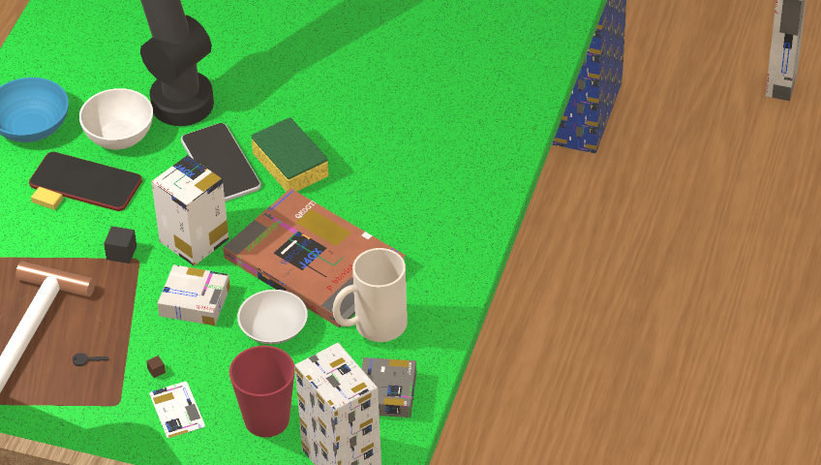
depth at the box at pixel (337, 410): 3.22 m
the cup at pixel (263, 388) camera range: 3.44 m
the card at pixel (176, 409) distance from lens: 3.45 m
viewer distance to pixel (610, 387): 4.68 m
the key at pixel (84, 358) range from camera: 3.52 m
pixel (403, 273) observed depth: 3.46 m
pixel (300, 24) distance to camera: 3.98 m
